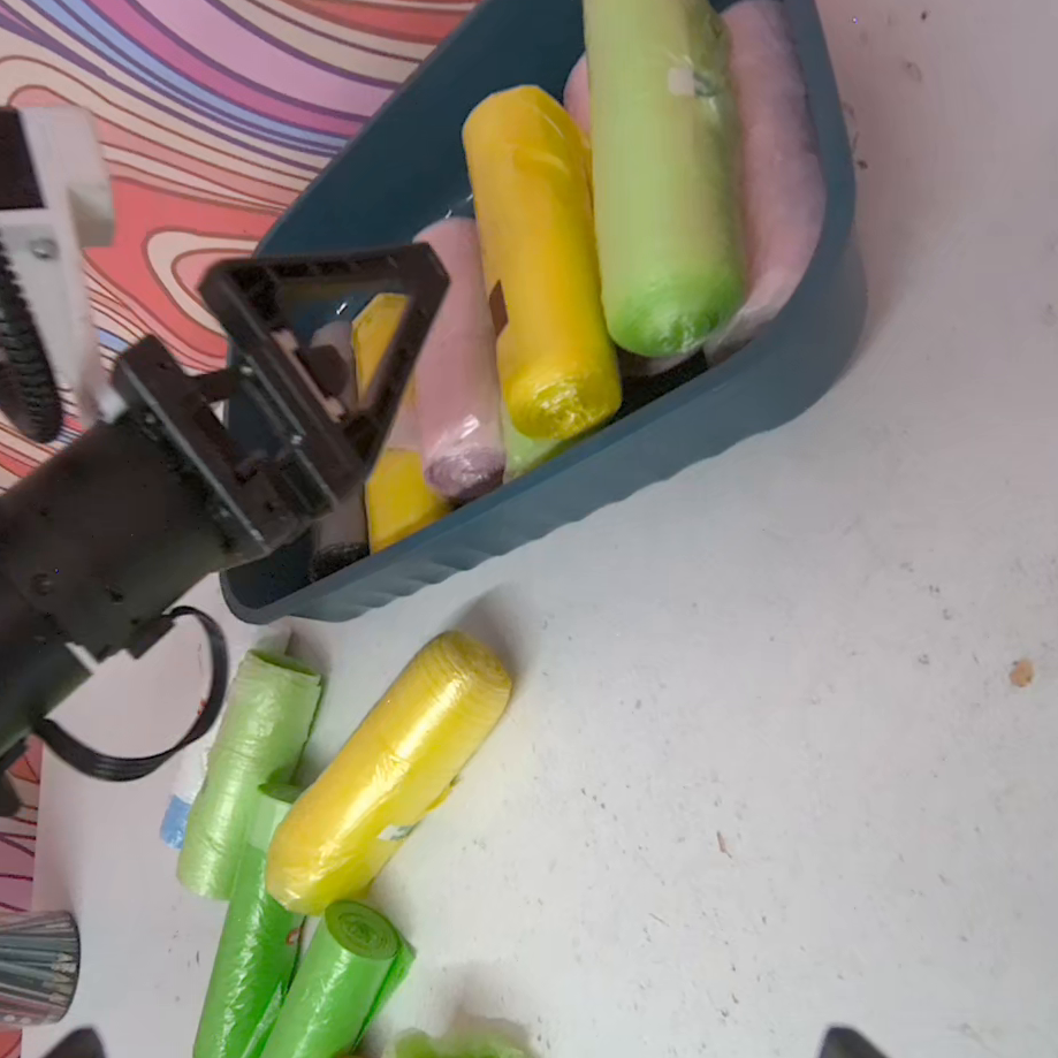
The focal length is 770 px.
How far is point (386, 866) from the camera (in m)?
0.418
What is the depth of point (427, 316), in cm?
25.5
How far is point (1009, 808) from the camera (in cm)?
23.5
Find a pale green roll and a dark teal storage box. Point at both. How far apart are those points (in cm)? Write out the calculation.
Pale green roll: at (661, 97), depth ≈ 26.7 cm
Dark teal storage box: at (393, 183), depth ≈ 45.3 cm
Gap across the image ≈ 13.0 cm
Depth gap = 45.3 - 26.7 = 18.6 cm
Straight-line distance = √(gap across the image² + depth gap²) = √(13.0² + 18.6²) = 22.7 cm
